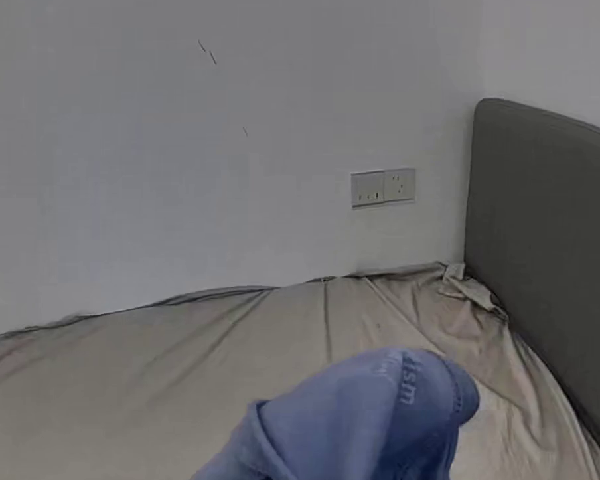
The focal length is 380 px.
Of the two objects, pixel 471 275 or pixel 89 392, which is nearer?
pixel 89 392

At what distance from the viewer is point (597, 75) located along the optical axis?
524 mm

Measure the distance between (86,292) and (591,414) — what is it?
51.85 inches

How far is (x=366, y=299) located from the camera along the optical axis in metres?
0.996

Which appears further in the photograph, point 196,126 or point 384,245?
point 384,245

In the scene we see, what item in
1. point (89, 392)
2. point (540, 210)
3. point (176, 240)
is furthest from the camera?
point (176, 240)

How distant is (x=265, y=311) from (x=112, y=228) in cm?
48.1

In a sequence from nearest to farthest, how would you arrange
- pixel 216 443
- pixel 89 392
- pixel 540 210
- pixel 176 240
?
pixel 216 443 → pixel 540 210 → pixel 89 392 → pixel 176 240

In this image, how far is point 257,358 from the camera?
2.708 ft

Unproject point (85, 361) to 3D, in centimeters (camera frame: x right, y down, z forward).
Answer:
(-58.2, 29.7, 87.4)

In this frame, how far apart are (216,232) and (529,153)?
0.787m

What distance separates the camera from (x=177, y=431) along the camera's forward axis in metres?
0.654

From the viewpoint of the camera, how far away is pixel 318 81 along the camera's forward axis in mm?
877

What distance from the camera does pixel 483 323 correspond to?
84.9cm

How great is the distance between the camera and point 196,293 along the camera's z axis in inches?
42.57

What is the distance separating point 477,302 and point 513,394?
1.004ft

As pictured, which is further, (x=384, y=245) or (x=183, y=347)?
(x=384, y=245)

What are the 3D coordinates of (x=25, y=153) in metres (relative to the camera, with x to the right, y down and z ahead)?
(-0.715, -0.268, 0.831)

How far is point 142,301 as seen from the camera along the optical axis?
1.068 meters

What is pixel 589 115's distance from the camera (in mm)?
569

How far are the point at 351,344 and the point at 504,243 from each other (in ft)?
1.498

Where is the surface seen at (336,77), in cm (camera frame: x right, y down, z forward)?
(8.5, -39.9, 87.7)

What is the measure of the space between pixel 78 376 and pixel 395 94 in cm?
107.2
